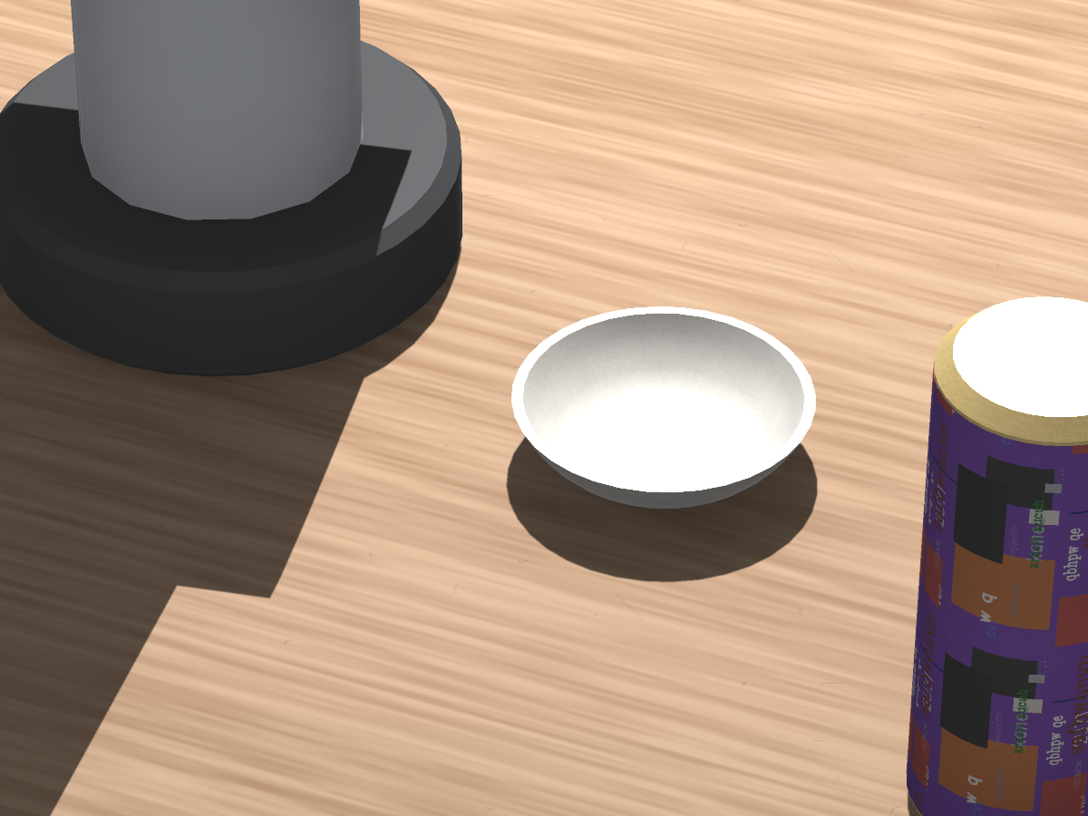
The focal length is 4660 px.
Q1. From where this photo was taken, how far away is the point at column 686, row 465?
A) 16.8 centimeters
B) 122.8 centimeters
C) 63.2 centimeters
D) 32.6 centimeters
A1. B) 122.8 centimeters

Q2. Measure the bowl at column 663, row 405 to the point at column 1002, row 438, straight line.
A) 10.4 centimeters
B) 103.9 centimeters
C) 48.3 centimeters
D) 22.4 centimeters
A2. D) 22.4 centimeters

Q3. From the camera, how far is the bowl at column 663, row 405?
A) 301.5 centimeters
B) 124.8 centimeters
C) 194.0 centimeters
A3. B) 124.8 centimeters

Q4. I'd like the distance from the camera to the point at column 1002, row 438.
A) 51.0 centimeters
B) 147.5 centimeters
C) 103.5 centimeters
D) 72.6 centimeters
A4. C) 103.5 centimeters

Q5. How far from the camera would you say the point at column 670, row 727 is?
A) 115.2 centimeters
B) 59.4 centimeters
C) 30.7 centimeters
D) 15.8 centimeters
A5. A) 115.2 centimeters

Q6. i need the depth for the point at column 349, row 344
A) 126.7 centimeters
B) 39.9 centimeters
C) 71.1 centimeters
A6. A) 126.7 centimeters

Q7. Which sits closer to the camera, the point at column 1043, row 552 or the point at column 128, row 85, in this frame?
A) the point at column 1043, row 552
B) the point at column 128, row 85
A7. A) the point at column 1043, row 552

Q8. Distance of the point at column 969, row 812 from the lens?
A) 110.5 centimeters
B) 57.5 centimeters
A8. A) 110.5 centimeters

